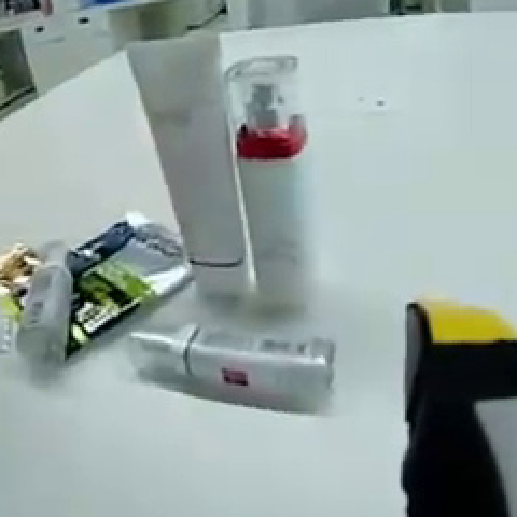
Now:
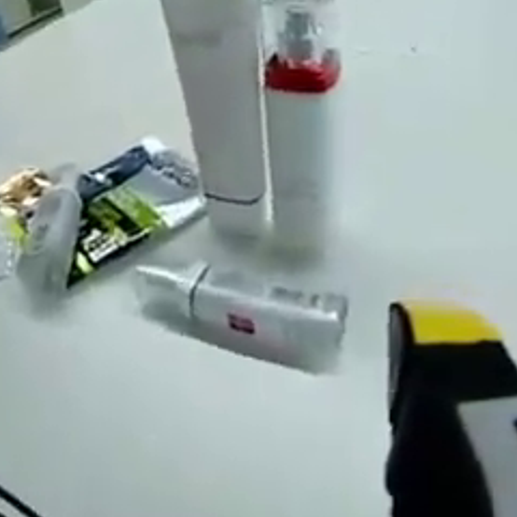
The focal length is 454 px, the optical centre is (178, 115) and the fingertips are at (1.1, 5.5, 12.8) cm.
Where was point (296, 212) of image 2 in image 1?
[276, 271]
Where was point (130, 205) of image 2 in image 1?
[119, 277]
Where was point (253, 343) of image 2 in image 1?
[247, 394]
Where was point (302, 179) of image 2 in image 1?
[280, 240]
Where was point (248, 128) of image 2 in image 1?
[225, 196]
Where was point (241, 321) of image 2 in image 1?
[234, 374]
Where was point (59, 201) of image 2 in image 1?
[50, 278]
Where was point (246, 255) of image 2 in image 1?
[233, 315]
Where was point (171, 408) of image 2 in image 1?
[174, 461]
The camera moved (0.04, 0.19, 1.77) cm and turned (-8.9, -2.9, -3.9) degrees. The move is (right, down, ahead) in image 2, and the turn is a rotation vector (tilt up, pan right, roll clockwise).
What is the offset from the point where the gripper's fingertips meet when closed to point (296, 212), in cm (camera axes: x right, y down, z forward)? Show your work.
Same point in image 1: (276, 271)
Lens distortion: too large to triangulate
Depth ≈ 26.1 cm
Right of the camera ≈ 7.1 cm
Down from the camera ≈ 5.8 cm
Offset = (right, down, depth) − fingertips = (7.1, 5.8, 26.1) − (1.1, 5.5, 12.8) = (6.0, 0.3, 13.3) cm
Between the fingers? no
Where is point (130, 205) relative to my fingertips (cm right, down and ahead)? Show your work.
Same point in image 1: (119, 277)
Lens distortion: small
Without the rotation = (119, 277) rotated by (8.9, 2.9, 3.9) degrees = (136, 197)
Shift in y = 197 − 205 = -8 px, too small to triangulate
Depth ≈ 34.5 cm
Right of the camera ≈ -3.7 cm
Down from the camera ≈ 7.0 cm
Offset = (right, down, depth) − fingertips = (-3.7, 7.0, 34.5) − (1.1, 5.5, 12.8) = (-4.8, 1.5, 21.7) cm
Between the fingers? no
